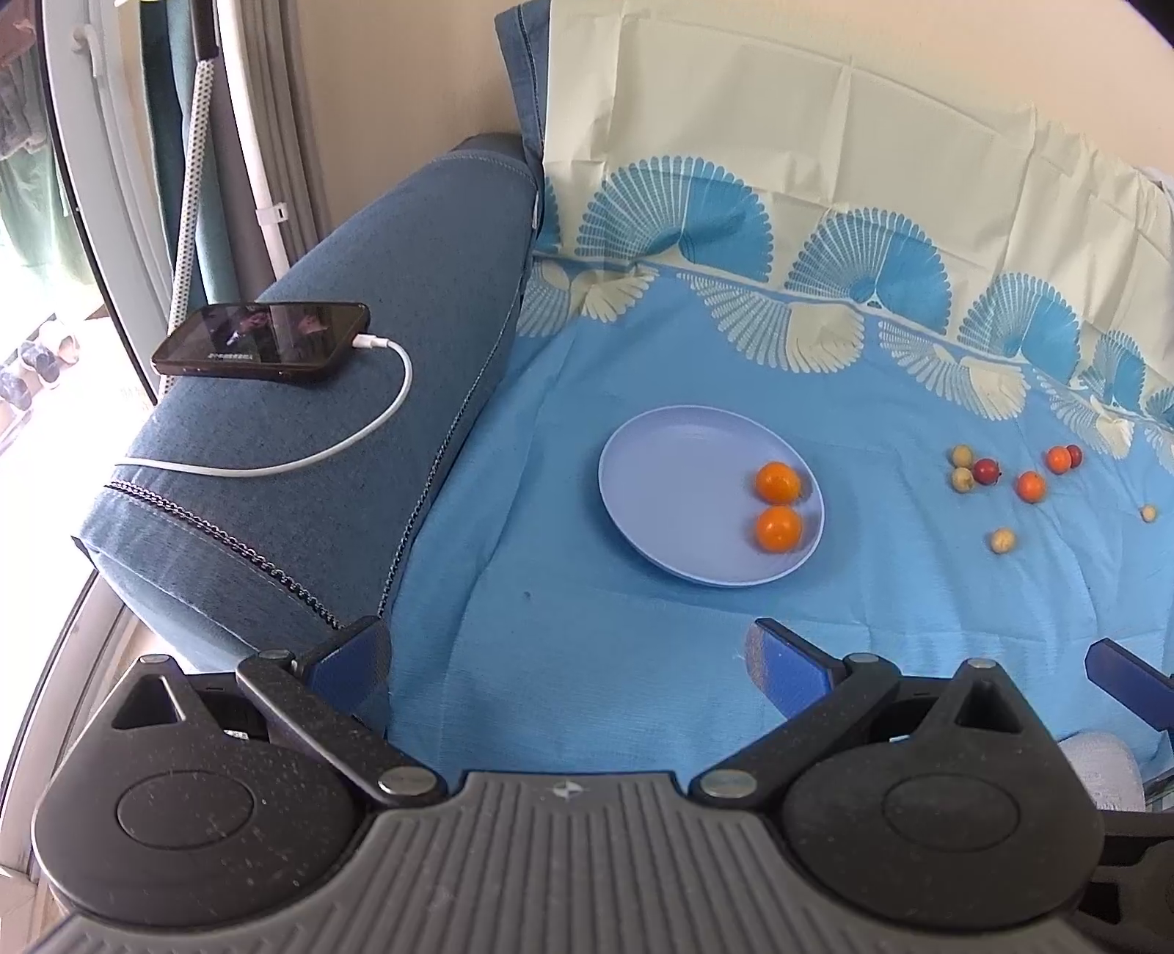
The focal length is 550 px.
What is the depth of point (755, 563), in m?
0.399
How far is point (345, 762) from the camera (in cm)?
6.3
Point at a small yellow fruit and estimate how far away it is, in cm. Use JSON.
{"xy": [1000, 541], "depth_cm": 40.8}
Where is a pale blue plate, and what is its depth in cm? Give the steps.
Pixel: (679, 468)
Edges: (600, 459), (821, 533)
Apparent size = sqrt((821 - 600)**2 + (533 - 459)**2) = 233 px
Real size ~ 19.1 cm
Distance = focal length * real size / apparent size = 550 * 19.1 / 233 = 45.1 cm
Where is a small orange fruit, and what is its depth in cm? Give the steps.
Pixel: (776, 528)
Edges: (778, 505), (778, 552)
Apparent size = 552 - 505 = 47 px
Real size ~ 3.6 cm
Distance = focal length * real size / apparent size = 550 * 3.6 / 47 = 42.1 cm
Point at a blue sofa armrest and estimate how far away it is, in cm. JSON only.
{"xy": [230, 568], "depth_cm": 22.2}
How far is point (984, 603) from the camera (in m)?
0.380
